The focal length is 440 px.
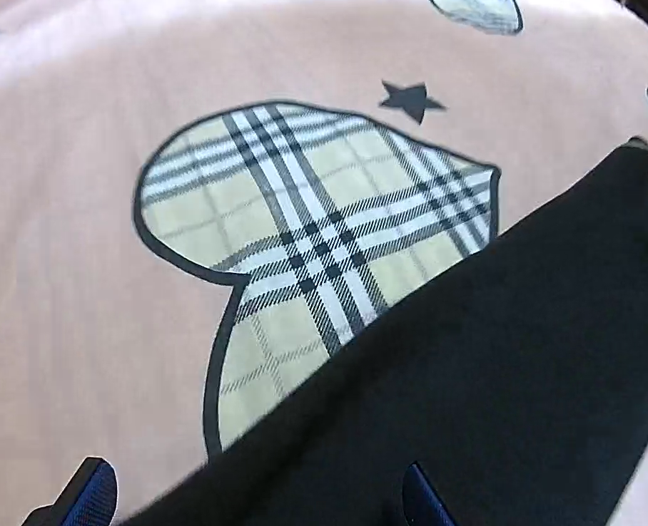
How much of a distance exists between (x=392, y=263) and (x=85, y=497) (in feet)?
0.601

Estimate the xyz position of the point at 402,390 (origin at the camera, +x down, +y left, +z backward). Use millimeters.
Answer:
(48, -32, -165)

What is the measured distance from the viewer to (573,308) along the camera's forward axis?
192 millimetres

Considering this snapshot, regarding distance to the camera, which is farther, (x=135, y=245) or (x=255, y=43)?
(x=255, y=43)

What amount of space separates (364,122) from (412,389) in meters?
0.196

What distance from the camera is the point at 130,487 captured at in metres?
0.155

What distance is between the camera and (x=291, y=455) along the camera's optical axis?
14.8 cm

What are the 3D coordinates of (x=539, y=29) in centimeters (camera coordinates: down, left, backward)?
(-31.7, -29.0, -47.2)

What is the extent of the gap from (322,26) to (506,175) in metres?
0.220

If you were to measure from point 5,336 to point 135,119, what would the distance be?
172 millimetres

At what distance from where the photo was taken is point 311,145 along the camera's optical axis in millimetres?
277

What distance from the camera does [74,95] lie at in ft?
0.958

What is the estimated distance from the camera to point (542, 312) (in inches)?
7.48

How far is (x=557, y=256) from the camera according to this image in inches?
8.37

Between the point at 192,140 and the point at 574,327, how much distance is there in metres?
0.244

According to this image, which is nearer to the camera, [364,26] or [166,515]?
[166,515]

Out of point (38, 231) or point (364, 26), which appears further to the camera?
point (364, 26)

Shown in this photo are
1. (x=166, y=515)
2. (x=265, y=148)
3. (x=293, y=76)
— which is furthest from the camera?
(x=293, y=76)

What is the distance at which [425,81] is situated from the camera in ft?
1.113

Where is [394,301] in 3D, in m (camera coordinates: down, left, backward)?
(0.018, -0.035, -0.220)

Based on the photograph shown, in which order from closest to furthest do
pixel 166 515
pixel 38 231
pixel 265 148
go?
pixel 166 515 → pixel 38 231 → pixel 265 148

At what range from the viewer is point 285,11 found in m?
0.387

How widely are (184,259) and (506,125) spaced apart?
10.44 inches
